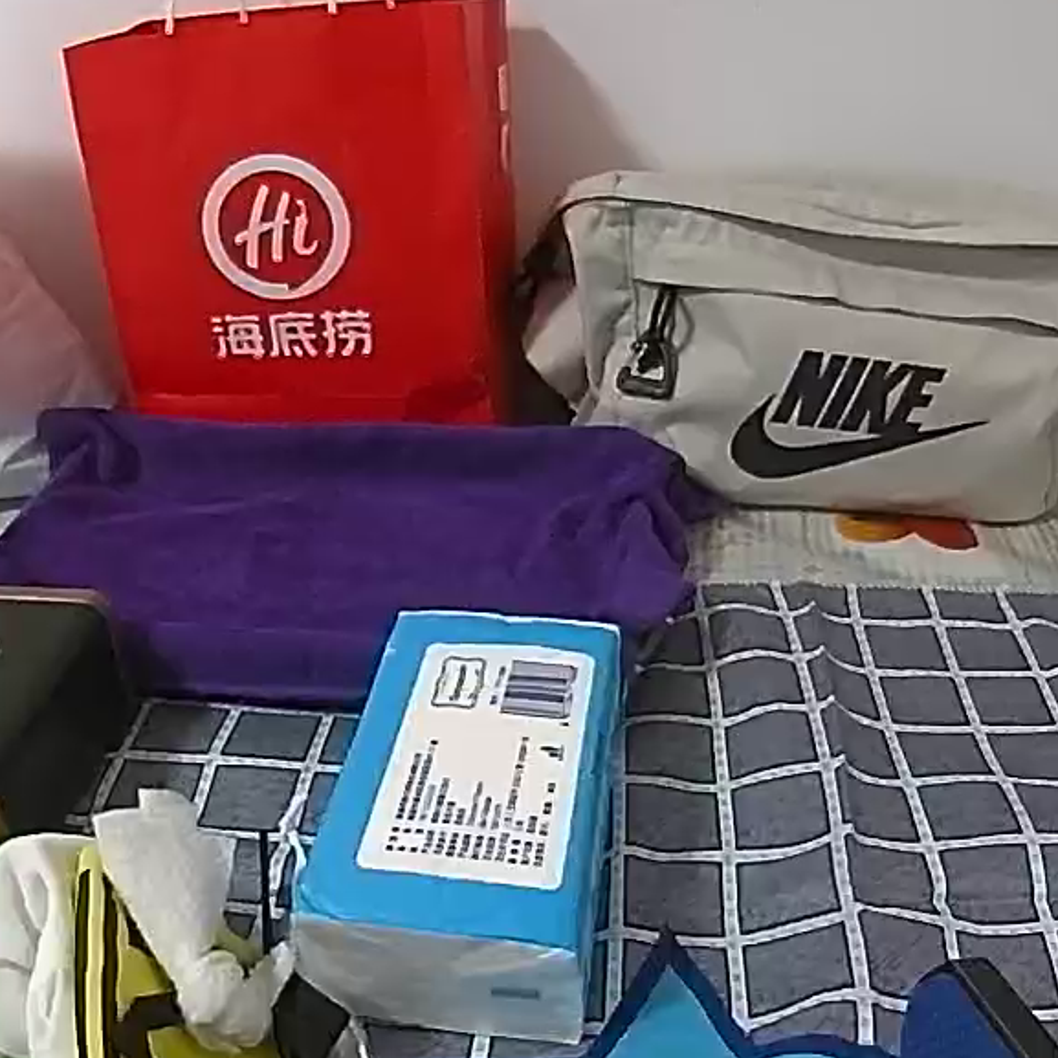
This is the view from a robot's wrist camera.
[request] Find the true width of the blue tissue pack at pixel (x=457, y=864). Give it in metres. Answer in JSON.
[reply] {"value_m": 0.091}
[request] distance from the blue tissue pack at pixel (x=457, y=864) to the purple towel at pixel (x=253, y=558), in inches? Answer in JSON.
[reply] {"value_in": 11.6}
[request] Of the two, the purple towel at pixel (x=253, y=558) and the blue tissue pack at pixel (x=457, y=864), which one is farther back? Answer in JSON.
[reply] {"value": "purple towel"}
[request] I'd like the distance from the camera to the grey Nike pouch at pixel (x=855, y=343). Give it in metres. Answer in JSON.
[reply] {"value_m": 0.553}
